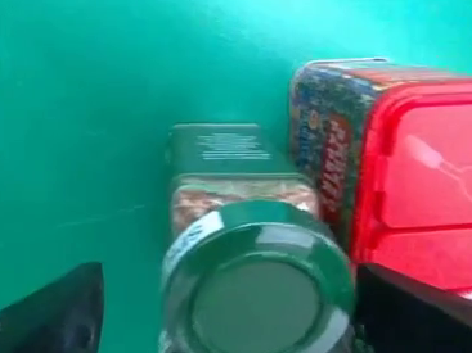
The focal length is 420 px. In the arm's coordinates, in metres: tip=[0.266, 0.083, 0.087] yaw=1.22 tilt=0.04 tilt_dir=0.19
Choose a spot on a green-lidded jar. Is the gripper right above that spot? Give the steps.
Green-lidded jar: pixel (256, 289)
Going straight down, the gripper lands at: (233, 279)
Error right in the image ≈ 0.003 m
Error up in the image ≈ 0.005 m (measured parallel to the ground, though from here the point appears below the landing spot)
Image right, in the arm's axes = (cos(yaw), sin(yaw)) = (cos(1.22), sin(1.22)) = (0.344, 0.939)
Image up, in the arm's axes = (-sin(yaw), cos(yaw)) = (-0.939, 0.344)
Move = error right · image right + error up · image up = 0.003 · (0.344, 0.939) + 0.005 · (-0.939, 0.344) = (-0.004, 0.005) m
Goal = tip + move = (0.266, 0.083) + (-0.004, 0.005) = (0.262, 0.088) m
Distance to move = √((-0.004)² + 0.005²) = 0.006 m
Lined up (within 0.02 m)? 0.006 < 0.02, so yes
